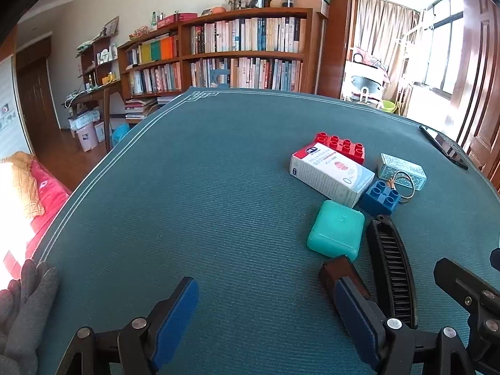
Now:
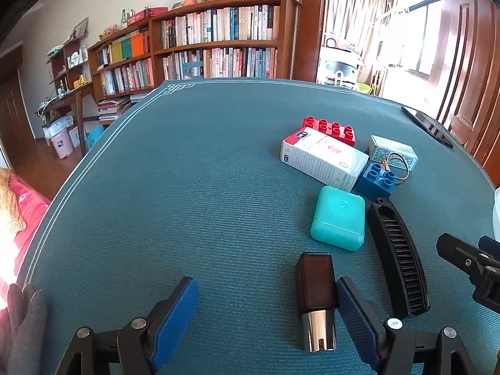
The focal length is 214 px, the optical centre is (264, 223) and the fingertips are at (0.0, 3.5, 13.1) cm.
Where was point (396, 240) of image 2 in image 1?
[391, 257]
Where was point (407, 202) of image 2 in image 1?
[410, 221]
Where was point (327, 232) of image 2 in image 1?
[323, 243]
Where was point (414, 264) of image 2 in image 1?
[407, 282]
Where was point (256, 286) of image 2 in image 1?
[251, 287]
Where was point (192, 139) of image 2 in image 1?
[209, 146]
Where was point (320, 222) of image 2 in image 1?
[317, 234]
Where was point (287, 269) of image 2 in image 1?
[281, 274]
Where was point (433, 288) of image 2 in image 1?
[424, 307]
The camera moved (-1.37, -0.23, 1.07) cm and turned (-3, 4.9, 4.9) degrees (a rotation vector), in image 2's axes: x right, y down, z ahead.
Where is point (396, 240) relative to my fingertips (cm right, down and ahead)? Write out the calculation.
Match in image 1: (391, 257)
Lens distortion: too large to triangulate
Estimated depth ≈ 13.8 cm
Right of the camera ≈ 9.9 cm
Down from the camera ≈ 1.3 cm
Offset = (right, down, depth) − fingertips = (9.9, 1.3, 13.8) − (0.0, 3.5, 13.1) = (9.9, -2.2, 0.7) cm
Between the fingers? no
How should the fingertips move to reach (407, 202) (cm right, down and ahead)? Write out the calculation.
Match in image 1: (410, 221)
Lens distortion: large, but it has little effect on this depth
Without the rotation = (410, 221) rotated by (3, -4.9, -4.9) degrees = (384, 199)
Shift in x = 384 − 407 = -23 px
Pixels from centre = 384 − 264 = 120 px
Depth = (focal length × move right − pixels from centre × move ahead) / shift = (214 × (-1.37) − 120 × 1.07) / (-23) = (-293.18 − 128.4) / (-23) = -421.58 / (-23) = 18.3 cm
Right of the camera ≈ 14.7 cm
Down from the camera ≈ -2.2 cm
Offset = (right, down, depth) − fingertips = (14.7, -2.2, 18.3) − (0.0, 3.5, 13.1) = (14.7, -5.7, 5.2) cm
Between the fingers? no
